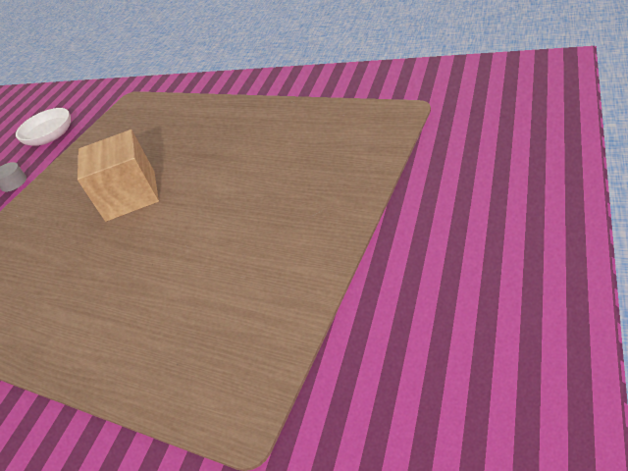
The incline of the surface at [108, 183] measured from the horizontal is 90°.
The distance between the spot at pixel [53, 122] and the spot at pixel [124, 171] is 25.6 centimetres.
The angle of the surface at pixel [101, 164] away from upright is 89°.
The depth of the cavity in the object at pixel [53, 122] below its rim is 1.0 centimetres.
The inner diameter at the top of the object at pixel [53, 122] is 6.0 centimetres.
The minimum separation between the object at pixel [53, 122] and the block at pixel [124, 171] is 14.8 centimetres.
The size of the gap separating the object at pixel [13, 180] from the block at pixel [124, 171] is 11.5 centimetres.
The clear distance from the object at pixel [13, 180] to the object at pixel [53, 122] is 4.5 centimetres.
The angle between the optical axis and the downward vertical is 47°.
